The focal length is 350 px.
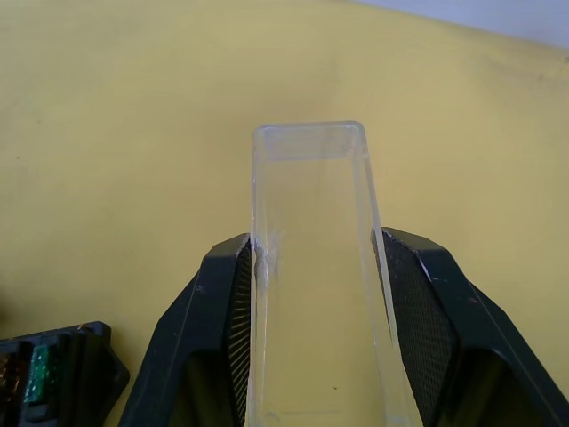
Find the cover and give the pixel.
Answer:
[312,267]

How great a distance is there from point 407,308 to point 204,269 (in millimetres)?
44

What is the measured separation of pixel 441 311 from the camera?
0.062 meters

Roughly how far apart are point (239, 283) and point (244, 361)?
16 mm

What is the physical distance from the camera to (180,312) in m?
0.064

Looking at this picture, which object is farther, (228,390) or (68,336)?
(68,336)

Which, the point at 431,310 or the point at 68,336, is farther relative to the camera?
the point at 68,336

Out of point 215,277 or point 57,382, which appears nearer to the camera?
point 215,277

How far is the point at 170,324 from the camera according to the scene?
6.2 cm

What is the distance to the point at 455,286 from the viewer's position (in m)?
0.065

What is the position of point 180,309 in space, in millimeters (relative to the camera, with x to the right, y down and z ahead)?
(-19, 18, 64)

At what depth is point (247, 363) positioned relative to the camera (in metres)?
0.074

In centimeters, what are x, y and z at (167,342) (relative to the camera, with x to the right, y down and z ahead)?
(-2.0, 2.2, 5.9)

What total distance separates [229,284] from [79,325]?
0.078 meters

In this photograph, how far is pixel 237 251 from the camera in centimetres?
7.8

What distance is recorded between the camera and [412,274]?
2.88 inches

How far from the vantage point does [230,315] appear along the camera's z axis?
0.063 meters
